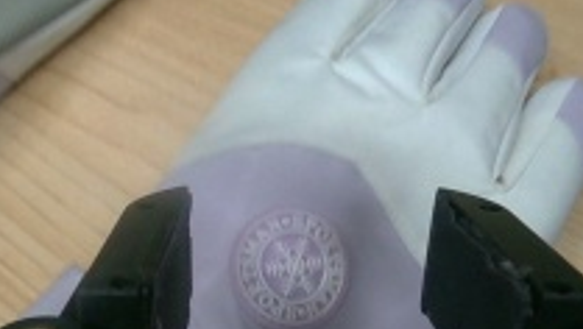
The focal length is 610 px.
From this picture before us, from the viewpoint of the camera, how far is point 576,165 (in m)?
0.180

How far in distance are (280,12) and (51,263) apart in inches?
5.11

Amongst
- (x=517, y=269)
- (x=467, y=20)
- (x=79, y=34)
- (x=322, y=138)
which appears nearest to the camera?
(x=517, y=269)

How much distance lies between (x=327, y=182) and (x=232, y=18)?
0.099 m

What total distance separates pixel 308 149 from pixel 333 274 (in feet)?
0.130

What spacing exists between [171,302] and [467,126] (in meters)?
0.127

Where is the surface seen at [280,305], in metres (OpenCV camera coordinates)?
(-0.003, 0.036, 0.154)

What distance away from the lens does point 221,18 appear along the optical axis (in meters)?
0.242

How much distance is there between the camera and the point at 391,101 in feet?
0.623

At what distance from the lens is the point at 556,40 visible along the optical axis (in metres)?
0.242

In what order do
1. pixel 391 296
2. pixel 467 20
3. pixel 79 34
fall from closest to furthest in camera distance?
pixel 391 296
pixel 467 20
pixel 79 34

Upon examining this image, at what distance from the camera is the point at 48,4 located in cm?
21.4

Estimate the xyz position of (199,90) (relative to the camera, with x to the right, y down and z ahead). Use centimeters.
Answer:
(-3.4, -2.7, 22.2)

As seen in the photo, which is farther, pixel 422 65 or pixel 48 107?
pixel 48 107

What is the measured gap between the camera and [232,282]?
158mm

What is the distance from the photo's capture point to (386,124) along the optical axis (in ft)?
0.612

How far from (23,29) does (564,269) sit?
0.192 metres

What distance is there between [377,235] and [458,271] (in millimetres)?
80

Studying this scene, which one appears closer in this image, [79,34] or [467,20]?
[467,20]

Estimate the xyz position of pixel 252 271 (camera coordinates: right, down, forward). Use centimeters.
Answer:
(-1.0, 2.8, 15.8)

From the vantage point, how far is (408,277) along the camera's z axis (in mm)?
166

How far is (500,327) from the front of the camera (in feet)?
0.253

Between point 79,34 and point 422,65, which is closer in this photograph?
point 422,65
